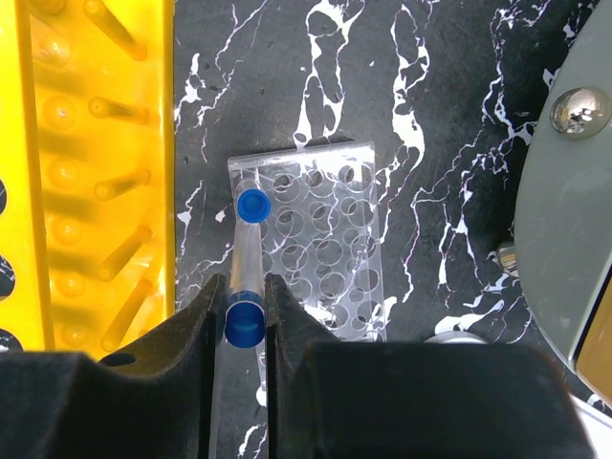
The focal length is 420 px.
I need to know which is nearer the camera, the surface at [47, 428] or the surface at [25, 263].
[A] the surface at [25, 263] [B] the surface at [47, 428]
Answer:
B
I want to know how far the surface at [271, 260] is from the camera.
[A] 789mm [B] 443mm [C] 249mm [D] 140mm
Answer:
C
In this picture, how far from the camera is the surface at [263, 171]?
[A] 157mm [B] 360mm [C] 238mm
Answer:
C
How far is the surface at [25, 263] from the surface at [47, 428]?
[A] 313mm [B] 675mm [C] 145mm
Answer:
C
